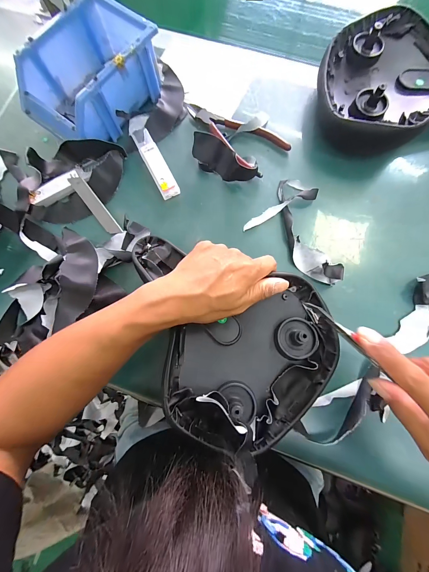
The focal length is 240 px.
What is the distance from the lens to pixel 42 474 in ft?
2.18

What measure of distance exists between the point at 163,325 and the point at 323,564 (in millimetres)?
190

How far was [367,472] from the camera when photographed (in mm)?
332

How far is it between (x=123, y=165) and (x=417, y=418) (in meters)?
0.42

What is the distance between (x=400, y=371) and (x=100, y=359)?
0.23 meters

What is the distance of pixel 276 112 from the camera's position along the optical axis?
1.200 ft

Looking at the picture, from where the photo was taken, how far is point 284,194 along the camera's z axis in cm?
32.9

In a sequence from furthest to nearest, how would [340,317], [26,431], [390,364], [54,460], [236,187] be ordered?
[54,460]
[236,187]
[340,317]
[26,431]
[390,364]

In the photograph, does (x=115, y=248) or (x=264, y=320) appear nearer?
(x=264, y=320)

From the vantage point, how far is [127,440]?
14.90 inches

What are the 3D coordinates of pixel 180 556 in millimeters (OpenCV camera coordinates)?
(-18, 142, 130)

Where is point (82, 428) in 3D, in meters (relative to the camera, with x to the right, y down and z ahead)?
(-0.321, 0.347, 0.603)

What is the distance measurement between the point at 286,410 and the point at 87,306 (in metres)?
0.25

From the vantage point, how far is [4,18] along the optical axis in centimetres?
43.0

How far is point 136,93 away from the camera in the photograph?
345 mm

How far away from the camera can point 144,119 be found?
13.92 inches

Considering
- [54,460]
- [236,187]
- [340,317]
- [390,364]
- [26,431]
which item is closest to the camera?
[390,364]

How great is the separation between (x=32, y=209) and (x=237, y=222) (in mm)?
277

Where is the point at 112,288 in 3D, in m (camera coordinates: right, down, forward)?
(-0.129, 0.003, 0.310)

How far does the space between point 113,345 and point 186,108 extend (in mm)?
352

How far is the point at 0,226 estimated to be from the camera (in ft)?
1.09

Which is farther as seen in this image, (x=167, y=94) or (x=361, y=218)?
(x=167, y=94)

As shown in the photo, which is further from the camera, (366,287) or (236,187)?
(236,187)
